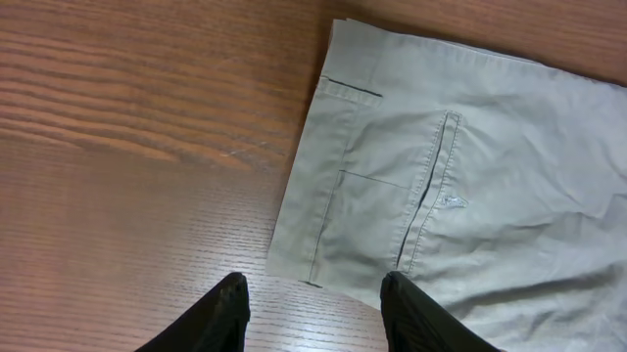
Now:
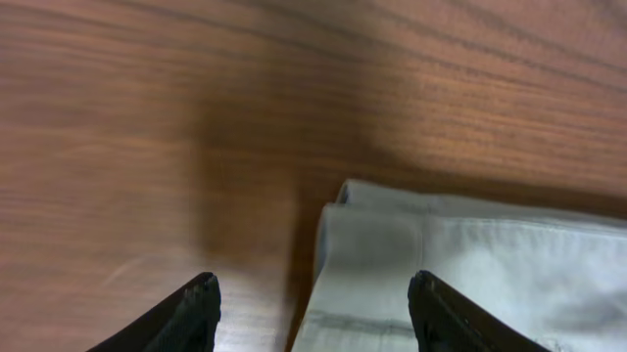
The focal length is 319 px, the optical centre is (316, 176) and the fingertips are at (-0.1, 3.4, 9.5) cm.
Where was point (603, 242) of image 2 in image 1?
[490, 58]
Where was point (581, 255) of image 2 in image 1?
[476, 68]
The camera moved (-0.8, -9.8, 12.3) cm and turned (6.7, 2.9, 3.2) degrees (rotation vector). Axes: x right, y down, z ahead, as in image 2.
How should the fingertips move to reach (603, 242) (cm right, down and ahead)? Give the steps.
Match in image 1: (490, 58)
Lens distortion: small
With the camera's turn undone = (490, 58) rotated by (-6.7, -2.9, -3.2) degrees = (458, 93)
Parallax in y = 93 - 242 = -149 px
Pixels from centre = 93 - 176 = -83 px
Depth = (focal length * move down - pixels from centre * move ahead) / parallax = (319 * (-9.8) - (-83) * 12.3) / (-149) = (-3126.2 - (-1020.9)) / (-149) = -2105.3 / (-149) = 14.1 cm
Right of the camera: about 12.9 cm
Down from the camera: about 3.0 cm
From the fingertips = (right, down, depth) - fingertips = (12.9, 3.0, 14.1) - (-0.1, 3.4, 9.5) = (13.0, -0.4, 4.6) cm
Between the fingers? no
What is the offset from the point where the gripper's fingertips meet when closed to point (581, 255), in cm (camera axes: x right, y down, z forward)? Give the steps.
Match in image 1: (476, 68)
Lens distortion: small
With the camera's turn undone = (476, 68) rotated by (-6.7, -2.9, -3.2) degrees = (447, 102)
Parallax in y = 102 - 255 = -153 px
Pixels from centre = 102 - 176 = -74 px
Depth = (focal length * move down - pixels from centre * move ahead) / parallax = (319 * (-9.8) - (-74) * 12.3) / (-153) = (-3126.2 - (-910.2)) / (-153) = -2216 / (-153) = 14.5 cm
Right of the camera: about 12.2 cm
Down from the camera: about 3.7 cm
From the fingertips = (right, down, depth) - fingertips = (12.2, 3.7, 14.5) - (-0.1, 3.4, 9.5) = (12.3, 0.3, 5.0) cm
Between the fingers? no
